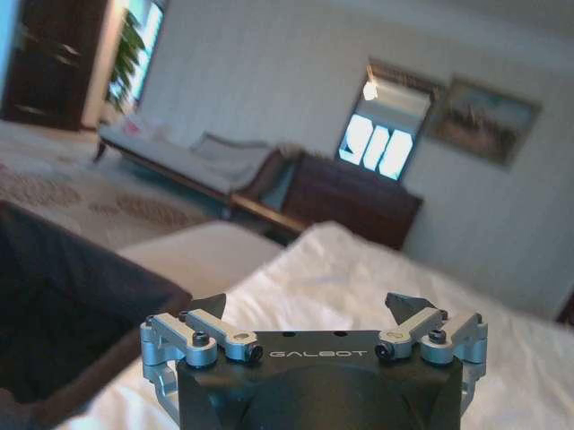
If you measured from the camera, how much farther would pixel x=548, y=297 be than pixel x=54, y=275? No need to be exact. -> Roughly 2.6 meters.
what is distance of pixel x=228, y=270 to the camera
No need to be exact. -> The depth is 1.2 meters.
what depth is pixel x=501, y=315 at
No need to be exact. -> I'd estimate 1.4 meters.
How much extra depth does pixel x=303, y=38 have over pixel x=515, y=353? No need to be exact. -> Around 2.4 meters deeper.
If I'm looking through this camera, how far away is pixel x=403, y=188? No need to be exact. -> The depth is 3.0 meters.
